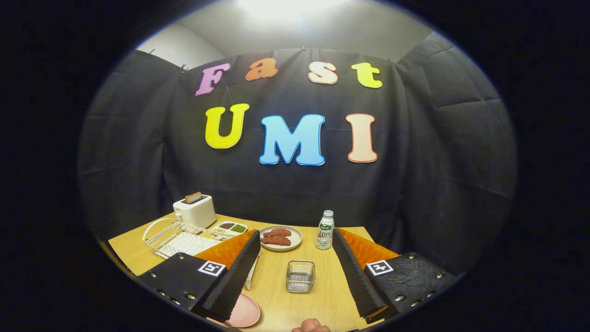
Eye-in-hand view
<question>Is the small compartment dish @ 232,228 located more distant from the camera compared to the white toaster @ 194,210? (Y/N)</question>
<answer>Y</answer>
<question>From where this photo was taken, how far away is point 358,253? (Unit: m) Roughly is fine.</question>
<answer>~0.09 meters</answer>
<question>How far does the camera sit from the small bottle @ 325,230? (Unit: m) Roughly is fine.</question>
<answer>~0.50 meters</answer>
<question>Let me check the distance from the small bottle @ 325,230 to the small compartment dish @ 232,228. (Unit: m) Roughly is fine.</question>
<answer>~0.44 meters</answer>
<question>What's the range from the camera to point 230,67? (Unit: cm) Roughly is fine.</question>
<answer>~72 centimeters</answer>
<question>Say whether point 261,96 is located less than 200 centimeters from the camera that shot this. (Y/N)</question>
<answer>Y</answer>
